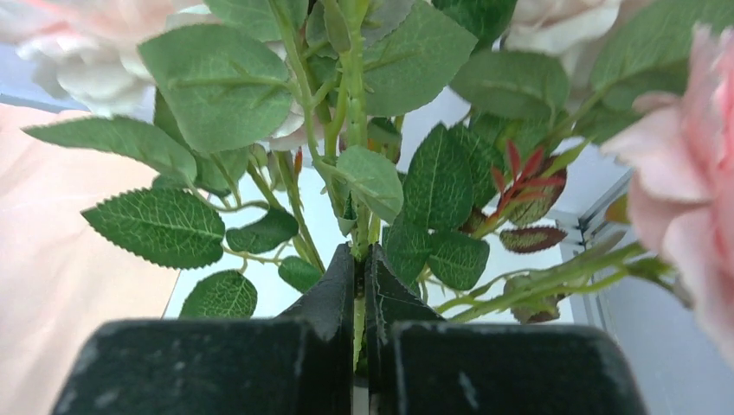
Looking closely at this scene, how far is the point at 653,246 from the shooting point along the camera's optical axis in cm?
7.3

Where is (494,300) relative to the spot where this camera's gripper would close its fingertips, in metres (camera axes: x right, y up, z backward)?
(0.058, -0.023, -0.014)

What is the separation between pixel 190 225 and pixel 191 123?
0.07m

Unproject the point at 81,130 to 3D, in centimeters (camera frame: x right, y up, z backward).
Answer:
(-9.1, 2.5, -12.0)

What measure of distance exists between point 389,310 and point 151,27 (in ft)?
0.33

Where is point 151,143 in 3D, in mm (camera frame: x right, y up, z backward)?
(-76, 23, -132)

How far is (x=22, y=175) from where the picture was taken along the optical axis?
0.47 meters

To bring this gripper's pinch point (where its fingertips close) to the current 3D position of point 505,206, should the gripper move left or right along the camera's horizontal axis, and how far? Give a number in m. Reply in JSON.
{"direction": "right", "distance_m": 0.062}

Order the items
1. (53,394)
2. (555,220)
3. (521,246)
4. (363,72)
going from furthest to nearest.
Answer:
(555,220) → (53,394) → (521,246) → (363,72)

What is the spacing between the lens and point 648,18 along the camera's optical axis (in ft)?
0.34

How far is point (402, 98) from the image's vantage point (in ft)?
0.34

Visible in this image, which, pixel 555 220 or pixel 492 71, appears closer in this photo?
pixel 492 71

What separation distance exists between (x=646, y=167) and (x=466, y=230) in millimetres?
107

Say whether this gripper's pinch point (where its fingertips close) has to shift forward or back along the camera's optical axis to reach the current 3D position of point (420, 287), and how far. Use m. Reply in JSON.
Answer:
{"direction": "forward", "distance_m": 0.047}

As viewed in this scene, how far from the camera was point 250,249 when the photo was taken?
0.17 metres

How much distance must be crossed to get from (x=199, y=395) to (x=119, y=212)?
0.13 m

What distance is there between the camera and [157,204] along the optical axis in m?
0.14

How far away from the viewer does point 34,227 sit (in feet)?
1.43

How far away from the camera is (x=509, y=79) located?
13.0 cm

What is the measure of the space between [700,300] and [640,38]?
0.08 metres

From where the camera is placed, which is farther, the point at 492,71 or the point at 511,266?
the point at 511,266

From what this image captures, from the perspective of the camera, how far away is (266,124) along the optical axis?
4.23 inches

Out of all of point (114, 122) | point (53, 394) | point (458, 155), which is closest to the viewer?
point (114, 122)

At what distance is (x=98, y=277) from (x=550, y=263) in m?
0.56

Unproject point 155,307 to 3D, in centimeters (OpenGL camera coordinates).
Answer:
(-22.7, -10.7, -40.2)

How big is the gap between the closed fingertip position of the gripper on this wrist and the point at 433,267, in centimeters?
5.4

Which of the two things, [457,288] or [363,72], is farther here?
[457,288]
